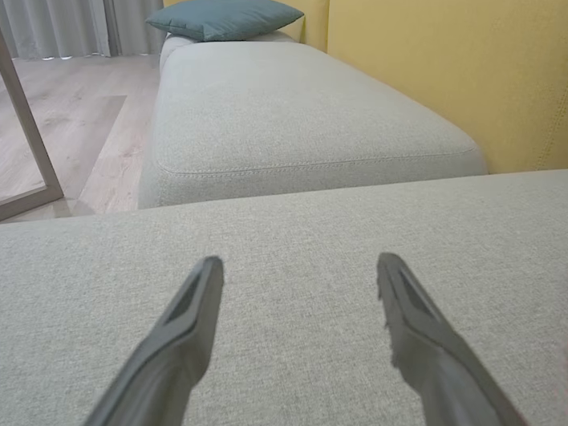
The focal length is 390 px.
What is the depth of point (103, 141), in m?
1.553
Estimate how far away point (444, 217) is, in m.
0.353
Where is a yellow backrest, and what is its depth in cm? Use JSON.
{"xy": [549, 30], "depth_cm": 56.1}
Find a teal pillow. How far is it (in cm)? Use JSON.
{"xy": [224, 18], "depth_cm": 147.5}
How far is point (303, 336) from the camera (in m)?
0.230
